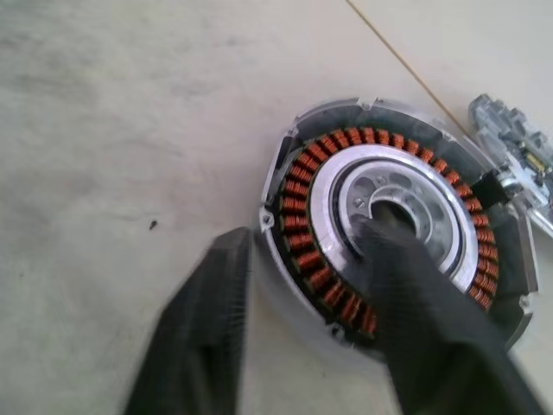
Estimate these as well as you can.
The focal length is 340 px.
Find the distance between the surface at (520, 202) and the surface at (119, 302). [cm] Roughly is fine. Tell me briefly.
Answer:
Looks like 14 cm.
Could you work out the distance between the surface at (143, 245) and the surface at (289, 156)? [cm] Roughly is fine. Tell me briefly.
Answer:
Roughly 6 cm.
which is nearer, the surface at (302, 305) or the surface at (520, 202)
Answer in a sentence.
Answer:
That would be the surface at (302, 305).
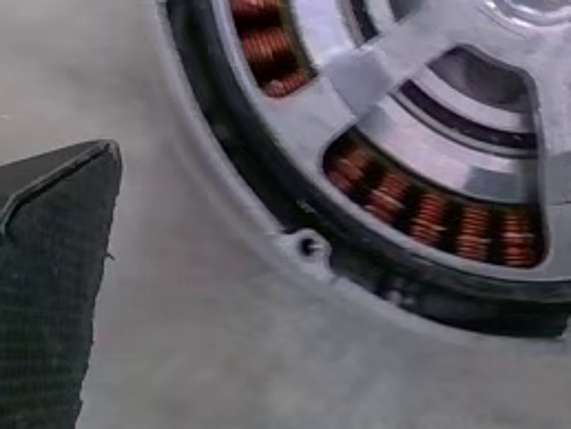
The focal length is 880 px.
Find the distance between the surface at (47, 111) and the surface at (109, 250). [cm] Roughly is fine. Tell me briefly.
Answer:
Looks like 2 cm.
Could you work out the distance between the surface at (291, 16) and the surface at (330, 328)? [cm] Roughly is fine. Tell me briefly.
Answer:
Roughly 4 cm.
